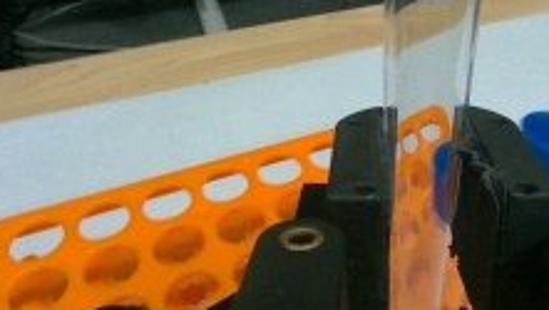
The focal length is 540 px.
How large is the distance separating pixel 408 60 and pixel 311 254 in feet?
0.09

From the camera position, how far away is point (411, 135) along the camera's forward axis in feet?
0.25

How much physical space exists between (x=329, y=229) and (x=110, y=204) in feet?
0.52

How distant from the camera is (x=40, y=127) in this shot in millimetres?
338

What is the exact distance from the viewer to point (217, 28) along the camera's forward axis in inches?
65.22

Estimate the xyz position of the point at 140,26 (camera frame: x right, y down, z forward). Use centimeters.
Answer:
(-40.7, -40.3, 176.2)

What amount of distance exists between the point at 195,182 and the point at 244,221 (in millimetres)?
28

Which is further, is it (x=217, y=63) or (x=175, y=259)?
(x=217, y=63)

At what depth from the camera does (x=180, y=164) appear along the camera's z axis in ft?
1.00

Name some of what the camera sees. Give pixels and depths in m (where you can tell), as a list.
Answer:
- orange rack (93, 259): 0.201 m
- clear blue-capped tube (428, 147)

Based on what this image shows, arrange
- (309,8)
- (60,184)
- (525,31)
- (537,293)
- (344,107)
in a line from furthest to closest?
(309,8), (525,31), (344,107), (60,184), (537,293)

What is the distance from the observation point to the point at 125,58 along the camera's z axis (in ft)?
1.41

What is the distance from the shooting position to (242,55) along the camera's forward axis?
423 mm

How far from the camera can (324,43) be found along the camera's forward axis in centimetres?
42.9

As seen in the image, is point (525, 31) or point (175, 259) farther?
point (525, 31)

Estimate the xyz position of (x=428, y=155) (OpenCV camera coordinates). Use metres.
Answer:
(0.023, 0.000, 0.077)

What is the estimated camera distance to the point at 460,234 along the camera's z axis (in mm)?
86
